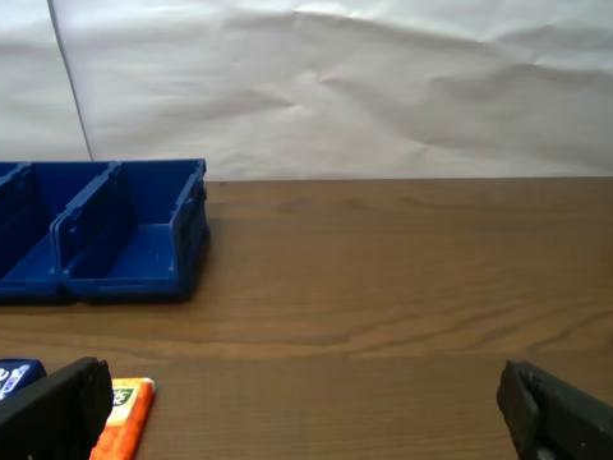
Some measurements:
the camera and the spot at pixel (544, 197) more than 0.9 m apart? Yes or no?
no
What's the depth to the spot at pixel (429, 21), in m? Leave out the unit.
0.496
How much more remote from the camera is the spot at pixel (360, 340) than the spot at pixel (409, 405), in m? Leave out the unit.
0.052
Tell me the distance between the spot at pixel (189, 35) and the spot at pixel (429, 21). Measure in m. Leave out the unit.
0.287
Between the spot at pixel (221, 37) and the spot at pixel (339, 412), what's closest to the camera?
spot at pixel (339, 412)
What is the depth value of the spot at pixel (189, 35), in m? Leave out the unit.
0.501
